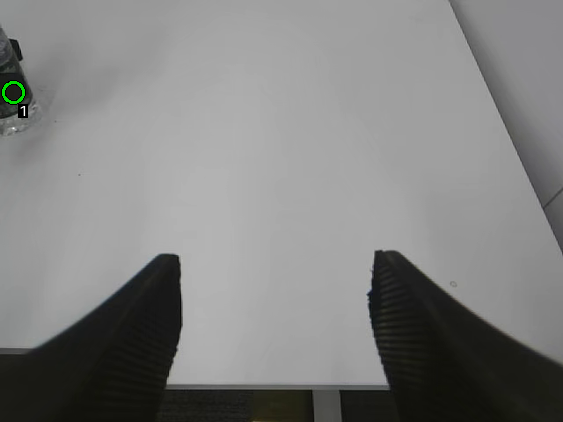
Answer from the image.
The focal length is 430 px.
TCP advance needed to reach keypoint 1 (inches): 12.9
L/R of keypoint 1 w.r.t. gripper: left
